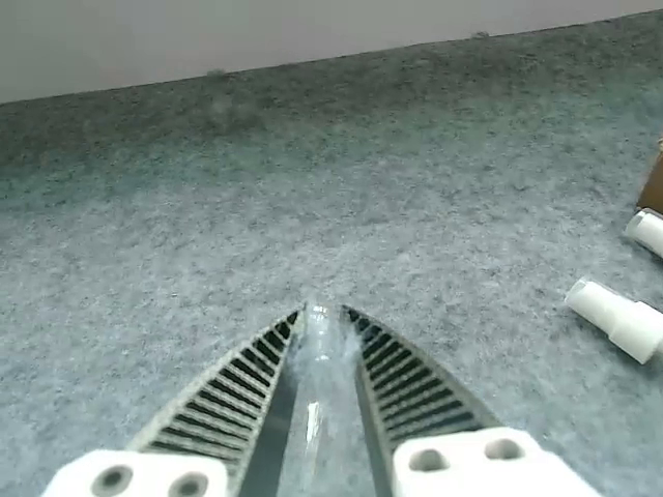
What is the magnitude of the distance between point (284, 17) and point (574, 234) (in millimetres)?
308

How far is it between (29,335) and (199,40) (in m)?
0.295

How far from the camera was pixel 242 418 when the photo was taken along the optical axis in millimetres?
97

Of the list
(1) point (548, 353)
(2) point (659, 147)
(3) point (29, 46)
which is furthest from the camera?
(3) point (29, 46)

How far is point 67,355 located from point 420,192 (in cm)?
22.8

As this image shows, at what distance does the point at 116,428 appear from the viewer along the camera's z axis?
211mm

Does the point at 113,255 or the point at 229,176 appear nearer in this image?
the point at 113,255

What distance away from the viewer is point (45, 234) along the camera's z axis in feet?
1.019

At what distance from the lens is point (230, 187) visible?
1.090 ft

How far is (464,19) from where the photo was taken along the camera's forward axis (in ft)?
1.452

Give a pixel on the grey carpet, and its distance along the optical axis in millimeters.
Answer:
[208, 207], 319 millimeters

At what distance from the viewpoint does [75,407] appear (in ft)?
0.720

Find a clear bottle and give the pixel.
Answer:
(313, 378)

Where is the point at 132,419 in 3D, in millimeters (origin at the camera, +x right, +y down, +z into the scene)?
(-90, 79, 213)

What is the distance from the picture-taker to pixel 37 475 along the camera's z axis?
0.197 meters

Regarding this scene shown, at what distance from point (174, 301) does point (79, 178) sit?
0.160 m

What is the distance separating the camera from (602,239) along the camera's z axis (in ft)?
0.894

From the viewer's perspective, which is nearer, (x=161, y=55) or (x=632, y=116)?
(x=632, y=116)

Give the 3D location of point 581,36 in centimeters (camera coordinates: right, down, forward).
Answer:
(24.8, -20.7, 46.4)
